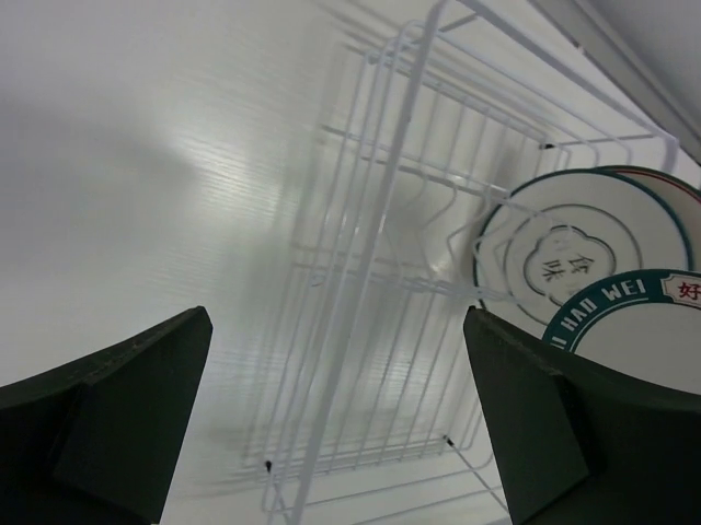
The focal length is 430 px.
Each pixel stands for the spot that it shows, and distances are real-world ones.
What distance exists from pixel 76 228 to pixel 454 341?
0.371 metres

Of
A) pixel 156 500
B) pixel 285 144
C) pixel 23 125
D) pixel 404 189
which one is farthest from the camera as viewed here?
pixel 404 189

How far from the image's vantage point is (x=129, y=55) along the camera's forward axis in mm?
245

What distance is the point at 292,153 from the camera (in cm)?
31.5

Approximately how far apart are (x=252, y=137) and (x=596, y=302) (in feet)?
0.972

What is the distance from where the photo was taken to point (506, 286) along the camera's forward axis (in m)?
0.429

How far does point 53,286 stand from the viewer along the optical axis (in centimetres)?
26.0

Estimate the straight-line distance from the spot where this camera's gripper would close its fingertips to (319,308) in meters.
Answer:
0.223

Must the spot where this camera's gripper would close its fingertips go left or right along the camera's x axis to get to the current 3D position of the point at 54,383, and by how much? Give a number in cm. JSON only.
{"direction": "left", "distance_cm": 5.1}

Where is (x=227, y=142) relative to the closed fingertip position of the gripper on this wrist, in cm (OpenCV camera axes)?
(-7.9, -9.9, 13.8)

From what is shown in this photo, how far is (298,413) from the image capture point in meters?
0.390

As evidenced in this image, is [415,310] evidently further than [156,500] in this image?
Yes

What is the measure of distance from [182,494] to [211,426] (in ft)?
0.215

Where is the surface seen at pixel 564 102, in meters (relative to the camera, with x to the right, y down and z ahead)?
(0.224, -0.172, 0.454)

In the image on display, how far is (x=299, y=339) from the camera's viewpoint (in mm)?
368

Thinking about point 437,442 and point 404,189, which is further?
point 437,442

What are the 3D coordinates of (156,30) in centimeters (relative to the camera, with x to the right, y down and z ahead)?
(-11.6, -13.6, 24.7)

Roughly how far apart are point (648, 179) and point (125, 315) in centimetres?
42.4

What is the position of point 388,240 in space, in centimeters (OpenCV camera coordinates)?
(3.0, -2.1, 38.6)

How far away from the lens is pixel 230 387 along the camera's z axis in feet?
1.135

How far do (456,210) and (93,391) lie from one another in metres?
0.377

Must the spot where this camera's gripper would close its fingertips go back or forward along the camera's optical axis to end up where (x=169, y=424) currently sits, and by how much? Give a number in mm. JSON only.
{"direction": "back", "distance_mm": 35}

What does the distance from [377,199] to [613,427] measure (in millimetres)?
311

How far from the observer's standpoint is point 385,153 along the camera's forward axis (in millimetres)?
358

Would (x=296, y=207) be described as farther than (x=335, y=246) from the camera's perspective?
No

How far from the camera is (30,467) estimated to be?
0.216 ft

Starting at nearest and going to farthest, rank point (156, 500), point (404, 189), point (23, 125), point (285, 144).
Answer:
point (156, 500) → point (23, 125) → point (285, 144) → point (404, 189)
